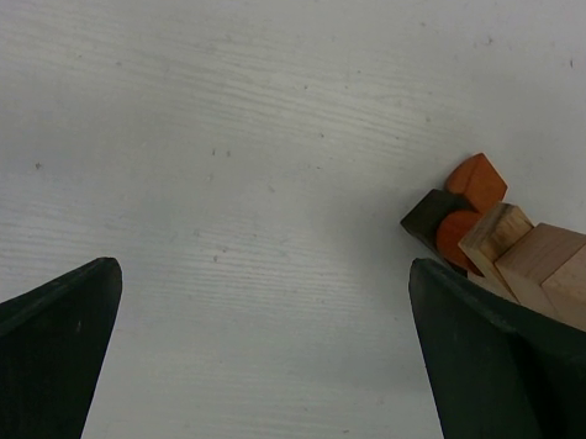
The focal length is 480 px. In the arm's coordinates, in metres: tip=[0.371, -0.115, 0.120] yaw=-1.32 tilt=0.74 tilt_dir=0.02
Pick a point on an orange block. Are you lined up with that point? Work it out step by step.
Orange block: pixel (474, 180)
Going straight down, the gripper lands at: (225, 230)
Error right in the picture: about 0.140 m
Error up in the picture: about 0.027 m
Picture right, in the arm's axes = (cos(yaw), sin(yaw)) = (cos(-1.32), sin(-1.32)) = (0.248, -0.969)
Picture up, in the arm's axes = (-sin(yaw), cos(yaw)) = (0.969, 0.248)
Move = error right * picture right + error up * picture up = 0.140 * (0.248, -0.969) + 0.027 * (0.969, 0.248) = (0.061, -0.129) m
New position = tip + move = (0.371, -0.115) + (0.061, -0.129) = (0.432, -0.244) m
Length of the move = sqrt(0.061^2 + (-0.129)^2) = 0.143 m
Lined up (within 0.02 m)? 0.143 >= 0.02, so no
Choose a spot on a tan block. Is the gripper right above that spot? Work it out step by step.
Tan block: pixel (543, 250)
Going straight down, the gripper lands at: (225, 230)
Error right in the picture: about 0.128 m
Error up in the picture: about 0.001 m
Picture right, in the arm's axes = (cos(yaw), sin(yaw)) = (cos(-1.32), sin(-1.32)) = (0.248, -0.969)
Picture up, in the arm's axes = (-sin(yaw), cos(yaw)) = (0.969, 0.248)
Move = error right * picture right + error up * picture up = 0.128 * (0.248, -0.969) + 0.001 * (0.969, 0.248) = (0.033, -0.124) m
New position = tip + move = (0.371, -0.115) + (0.033, -0.124) = (0.404, -0.239) m
Length of the move = sqrt(0.033^2 + (-0.124)^2) = 0.128 m
Lined up (within 0.02 m)? 0.128 >= 0.02, so no
